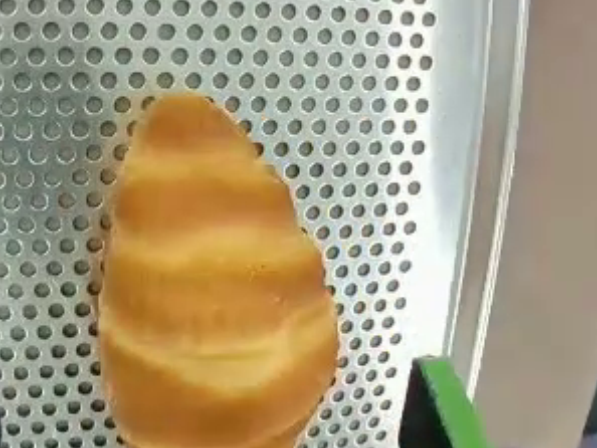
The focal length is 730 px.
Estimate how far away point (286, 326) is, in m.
0.182
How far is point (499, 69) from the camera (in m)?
0.226
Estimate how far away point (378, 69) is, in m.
0.221
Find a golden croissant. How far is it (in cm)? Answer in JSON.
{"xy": [218, 308], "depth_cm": 17.8}
